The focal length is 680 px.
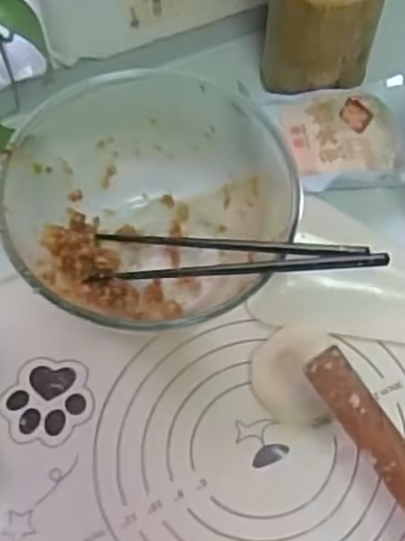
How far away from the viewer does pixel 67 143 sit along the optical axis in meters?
0.533

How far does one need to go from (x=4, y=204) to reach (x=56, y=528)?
0.221 metres

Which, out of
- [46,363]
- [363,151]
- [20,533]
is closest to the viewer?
[20,533]

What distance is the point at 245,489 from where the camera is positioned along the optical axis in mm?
463

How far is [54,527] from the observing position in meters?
0.451

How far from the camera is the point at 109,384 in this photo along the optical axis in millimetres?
501

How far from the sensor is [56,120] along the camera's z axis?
52.1 centimetres

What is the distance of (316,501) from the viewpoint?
456 mm

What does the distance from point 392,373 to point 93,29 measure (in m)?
0.362

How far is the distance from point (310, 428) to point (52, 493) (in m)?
0.188

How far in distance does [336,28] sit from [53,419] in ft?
1.199

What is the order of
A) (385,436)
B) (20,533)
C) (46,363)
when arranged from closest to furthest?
(385,436), (20,533), (46,363)

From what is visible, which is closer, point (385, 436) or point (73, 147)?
point (385, 436)

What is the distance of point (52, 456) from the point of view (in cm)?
47.4

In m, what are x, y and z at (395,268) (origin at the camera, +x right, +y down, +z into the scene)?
(0.153, -0.001, 0.543)

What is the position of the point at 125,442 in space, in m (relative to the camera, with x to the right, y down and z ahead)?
(-0.055, 0.123, 0.480)

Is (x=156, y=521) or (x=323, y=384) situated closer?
(x=323, y=384)

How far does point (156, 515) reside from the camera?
0.456 m

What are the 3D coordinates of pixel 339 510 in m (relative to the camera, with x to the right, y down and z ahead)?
(0.094, 0.164, 0.453)

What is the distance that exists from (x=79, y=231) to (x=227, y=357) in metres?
0.152

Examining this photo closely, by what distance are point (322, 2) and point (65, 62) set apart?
0.710 ft

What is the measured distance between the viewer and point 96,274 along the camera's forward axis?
0.517m

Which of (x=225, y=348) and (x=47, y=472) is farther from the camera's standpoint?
(x=225, y=348)
